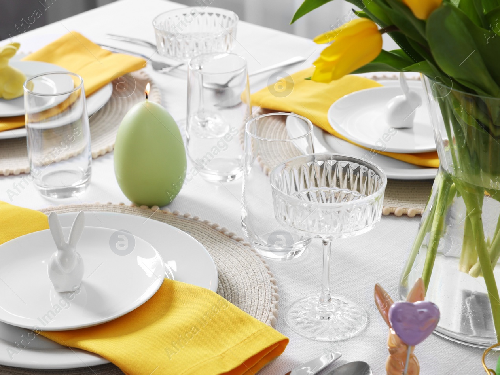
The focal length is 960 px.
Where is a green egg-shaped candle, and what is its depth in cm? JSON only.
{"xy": [149, 155], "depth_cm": 113.2}
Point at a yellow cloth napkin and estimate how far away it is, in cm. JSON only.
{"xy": [321, 103], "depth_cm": 134.5}
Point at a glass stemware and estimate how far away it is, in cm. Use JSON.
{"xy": [327, 219], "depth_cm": 91.2}
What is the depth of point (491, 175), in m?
0.88
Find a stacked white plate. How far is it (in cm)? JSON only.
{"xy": [100, 281], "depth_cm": 97.0}
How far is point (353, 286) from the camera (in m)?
1.00
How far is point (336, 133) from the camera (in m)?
1.27
